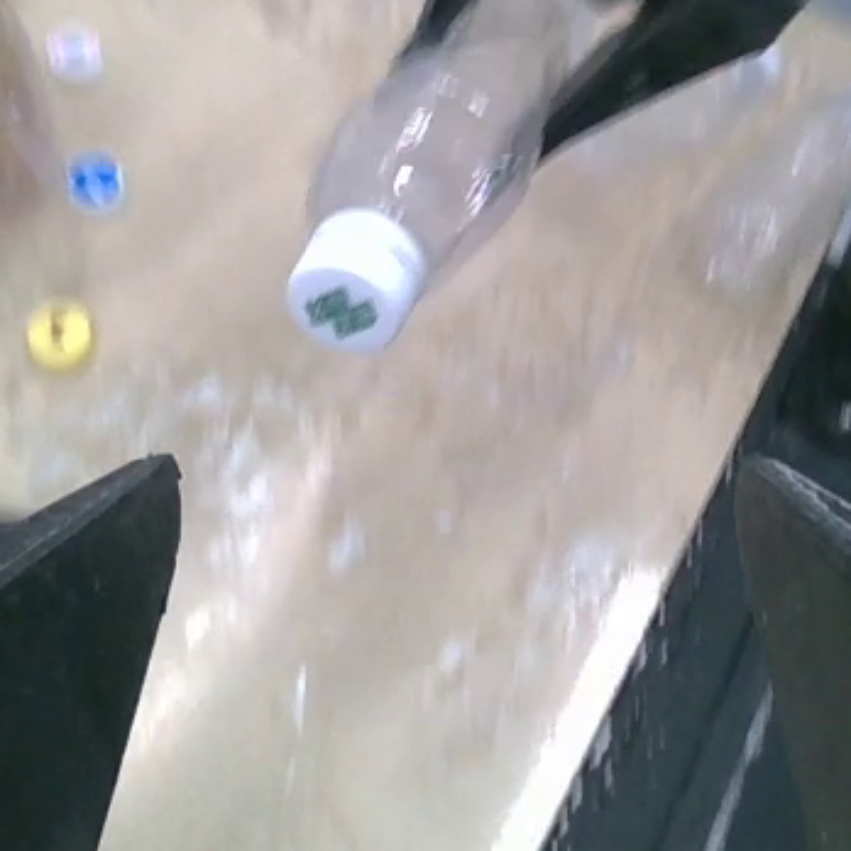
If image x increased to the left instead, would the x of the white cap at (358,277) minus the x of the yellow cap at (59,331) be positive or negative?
negative
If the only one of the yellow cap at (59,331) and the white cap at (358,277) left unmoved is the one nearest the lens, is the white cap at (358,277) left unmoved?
yes
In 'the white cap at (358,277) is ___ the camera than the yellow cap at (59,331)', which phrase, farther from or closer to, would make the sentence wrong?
farther from
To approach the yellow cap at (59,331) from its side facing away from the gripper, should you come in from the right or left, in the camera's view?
left
